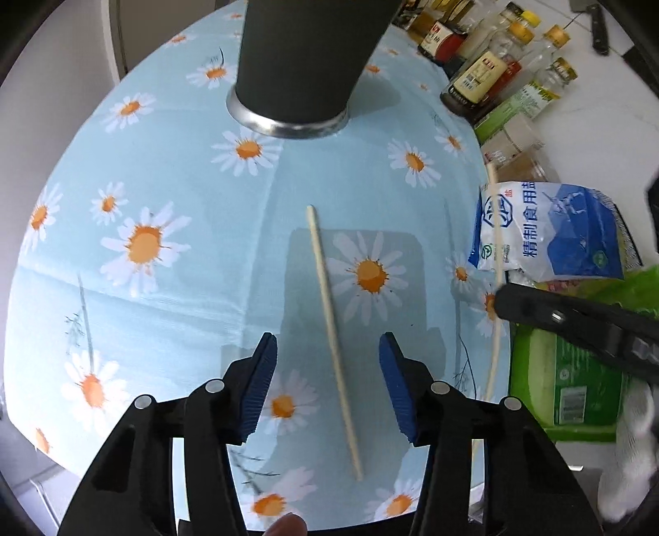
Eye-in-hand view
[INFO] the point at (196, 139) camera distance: 16.0 centimeters
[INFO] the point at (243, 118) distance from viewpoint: 17.4 centimeters
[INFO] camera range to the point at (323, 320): 15.6 centimeters
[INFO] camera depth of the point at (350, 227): 18.0 centimeters
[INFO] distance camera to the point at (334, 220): 17.7 centimeters
